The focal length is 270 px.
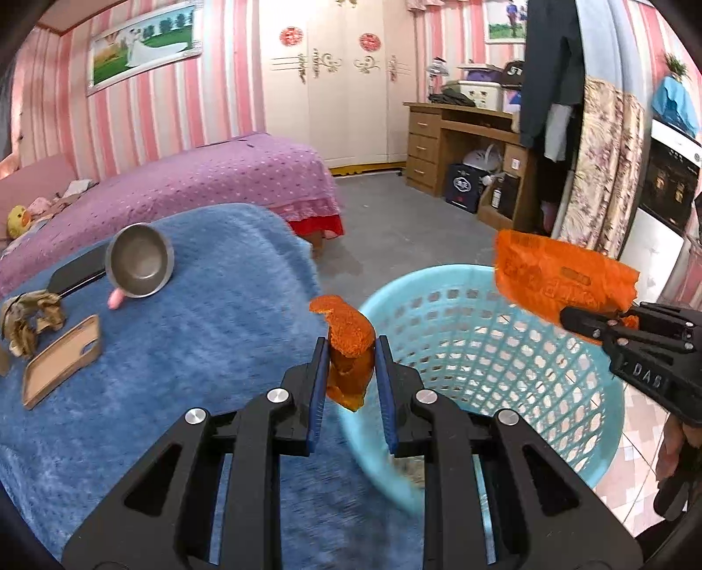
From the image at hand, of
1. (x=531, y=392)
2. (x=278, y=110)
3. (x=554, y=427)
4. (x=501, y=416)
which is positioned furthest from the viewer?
(x=278, y=110)

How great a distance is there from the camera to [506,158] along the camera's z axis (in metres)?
1.29

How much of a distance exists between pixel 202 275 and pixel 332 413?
199 mm

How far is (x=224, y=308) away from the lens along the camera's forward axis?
0.22 metres

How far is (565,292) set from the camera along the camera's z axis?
15.3cm

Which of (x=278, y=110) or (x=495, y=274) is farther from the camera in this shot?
(x=278, y=110)

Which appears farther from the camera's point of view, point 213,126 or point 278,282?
point 213,126

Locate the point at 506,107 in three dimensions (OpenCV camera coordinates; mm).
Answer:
(1081, -1200, 1381)

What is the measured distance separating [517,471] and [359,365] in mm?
76

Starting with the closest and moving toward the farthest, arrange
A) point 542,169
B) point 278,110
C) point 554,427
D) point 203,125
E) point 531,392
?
1. point 554,427
2. point 531,392
3. point 542,169
4. point 278,110
5. point 203,125

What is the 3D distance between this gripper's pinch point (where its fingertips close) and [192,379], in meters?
0.12

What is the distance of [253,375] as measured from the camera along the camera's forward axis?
0.553 ft

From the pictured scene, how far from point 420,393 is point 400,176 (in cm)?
263.1

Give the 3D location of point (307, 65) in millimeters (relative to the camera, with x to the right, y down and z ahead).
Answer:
(-370, -1820, 1769)

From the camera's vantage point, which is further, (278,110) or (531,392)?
(278,110)

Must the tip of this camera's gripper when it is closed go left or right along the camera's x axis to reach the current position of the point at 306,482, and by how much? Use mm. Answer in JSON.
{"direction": "left", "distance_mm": 23}

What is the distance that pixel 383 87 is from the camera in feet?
7.03

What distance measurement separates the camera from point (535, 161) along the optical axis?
116.4 centimetres

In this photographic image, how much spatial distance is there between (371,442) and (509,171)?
64.92 inches

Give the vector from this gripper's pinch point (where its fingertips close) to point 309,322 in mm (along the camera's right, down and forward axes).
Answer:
(-37, 4, 114)

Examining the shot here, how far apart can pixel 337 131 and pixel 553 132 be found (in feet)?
6.12

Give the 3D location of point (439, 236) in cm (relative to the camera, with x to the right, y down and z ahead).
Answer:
(48.6, -23.3, 142.2)

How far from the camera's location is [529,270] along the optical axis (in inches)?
7.19

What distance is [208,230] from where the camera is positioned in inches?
13.37

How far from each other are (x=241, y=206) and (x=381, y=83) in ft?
8.13

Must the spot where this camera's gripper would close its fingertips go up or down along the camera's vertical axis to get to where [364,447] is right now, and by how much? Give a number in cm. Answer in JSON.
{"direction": "down", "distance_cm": 5.6}

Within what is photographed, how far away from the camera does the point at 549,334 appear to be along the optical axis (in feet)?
0.76
